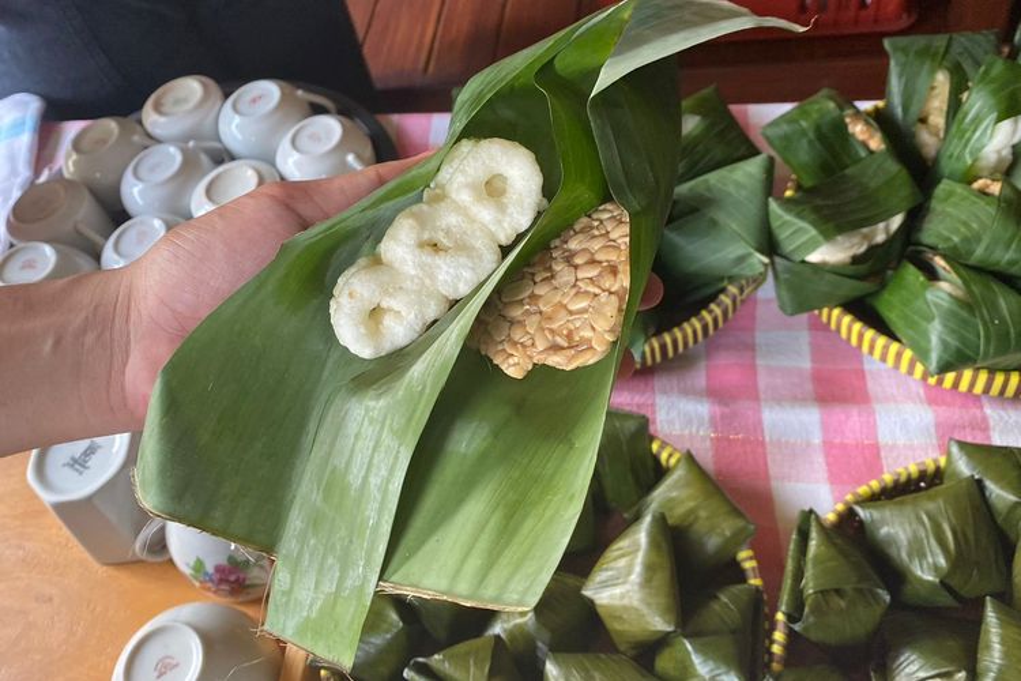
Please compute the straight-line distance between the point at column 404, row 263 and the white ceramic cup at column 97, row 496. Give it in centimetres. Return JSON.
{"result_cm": 27.3}
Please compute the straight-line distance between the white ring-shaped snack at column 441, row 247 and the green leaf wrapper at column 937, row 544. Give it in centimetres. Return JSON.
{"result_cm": 29.7}
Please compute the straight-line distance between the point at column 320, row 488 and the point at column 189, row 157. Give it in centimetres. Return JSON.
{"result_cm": 51.7}
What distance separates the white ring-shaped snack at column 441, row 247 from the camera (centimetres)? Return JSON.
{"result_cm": 63.9}
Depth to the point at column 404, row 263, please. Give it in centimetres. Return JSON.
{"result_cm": 63.8}
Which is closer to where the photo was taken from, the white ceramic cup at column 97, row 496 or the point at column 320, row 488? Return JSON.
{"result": "point at column 320, row 488"}
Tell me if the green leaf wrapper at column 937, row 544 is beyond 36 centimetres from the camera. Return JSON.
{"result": true}
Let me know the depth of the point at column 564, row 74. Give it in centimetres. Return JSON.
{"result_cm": 61.9}
